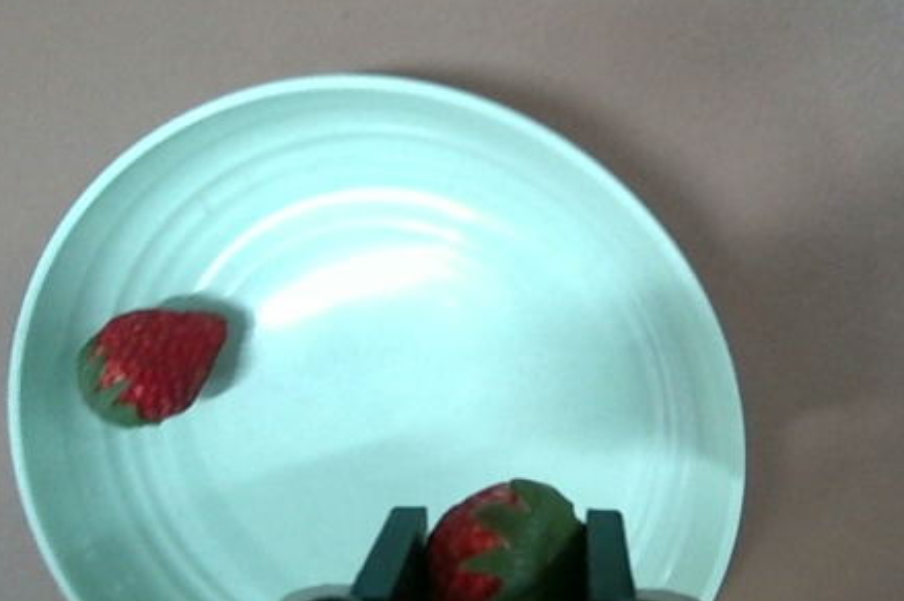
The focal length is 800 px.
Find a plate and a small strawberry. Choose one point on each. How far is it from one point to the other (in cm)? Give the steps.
Plate: pixel (468, 313), depth: about 22.3 cm
Small strawberry: pixel (143, 367), depth: about 20.7 cm
Offset in the image plane: about 8.4 cm
Depth offset = 22.3 - 20.7 = 1.6 cm
Straight-line distance = sqrt(offset in the image plane^2 + depth offset^2) = sqrt(8.4^2 + 1.6^2) = 8.6 cm
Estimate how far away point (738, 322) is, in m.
0.220
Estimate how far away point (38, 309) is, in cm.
21.0
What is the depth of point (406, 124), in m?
0.203
